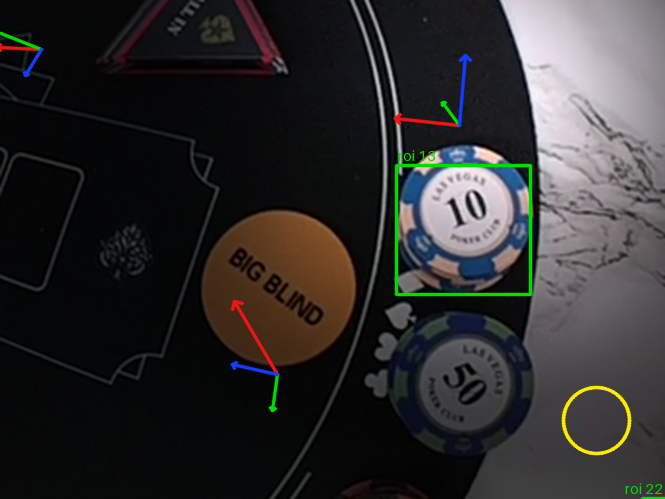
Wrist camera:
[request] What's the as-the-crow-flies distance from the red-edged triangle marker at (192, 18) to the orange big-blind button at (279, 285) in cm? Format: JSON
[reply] {"result_cm": 10}
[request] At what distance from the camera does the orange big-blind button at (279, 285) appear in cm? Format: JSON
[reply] {"result_cm": 21}
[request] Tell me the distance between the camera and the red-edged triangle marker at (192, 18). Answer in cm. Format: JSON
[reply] {"result_cm": 23}
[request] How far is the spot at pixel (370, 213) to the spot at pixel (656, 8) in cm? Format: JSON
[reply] {"result_cm": 14}
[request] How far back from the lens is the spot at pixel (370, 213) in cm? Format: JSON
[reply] {"result_cm": 21}
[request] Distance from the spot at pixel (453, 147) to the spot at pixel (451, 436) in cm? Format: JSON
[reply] {"result_cm": 8}
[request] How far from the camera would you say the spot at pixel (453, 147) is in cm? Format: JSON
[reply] {"result_cm": 20}
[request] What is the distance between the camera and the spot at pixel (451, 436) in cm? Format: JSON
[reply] {"result_cm": 18}
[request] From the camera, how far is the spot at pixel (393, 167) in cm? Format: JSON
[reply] {"result_cm": 22}
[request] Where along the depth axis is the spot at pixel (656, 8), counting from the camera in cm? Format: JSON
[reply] {"result_cm": 22}
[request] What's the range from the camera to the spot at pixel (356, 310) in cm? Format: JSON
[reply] {"result_cm": 21}
